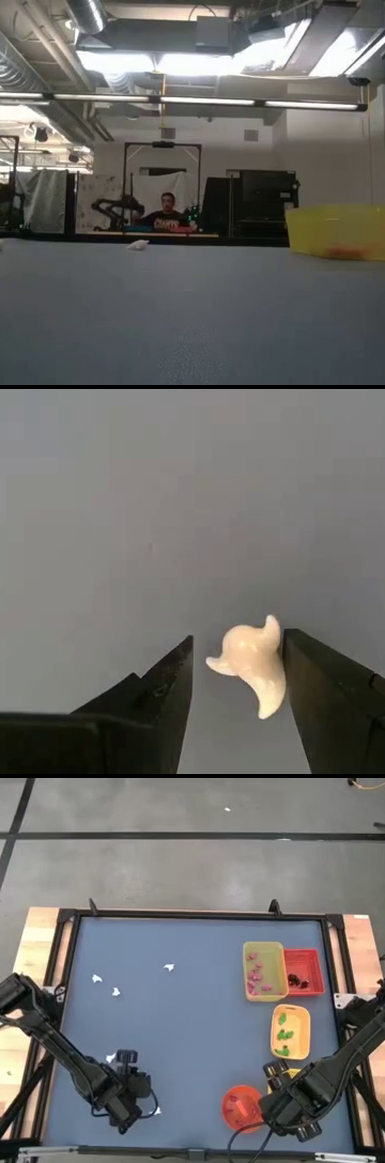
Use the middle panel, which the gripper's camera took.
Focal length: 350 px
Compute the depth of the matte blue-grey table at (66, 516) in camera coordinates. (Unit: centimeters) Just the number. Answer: 12.6
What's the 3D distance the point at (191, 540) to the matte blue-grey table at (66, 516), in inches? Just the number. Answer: 1.9
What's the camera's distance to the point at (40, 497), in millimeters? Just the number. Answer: 128
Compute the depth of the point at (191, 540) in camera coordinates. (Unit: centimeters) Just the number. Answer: 11.8
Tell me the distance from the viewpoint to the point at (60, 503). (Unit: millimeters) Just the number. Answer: 126
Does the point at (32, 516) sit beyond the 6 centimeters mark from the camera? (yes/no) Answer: Yes.
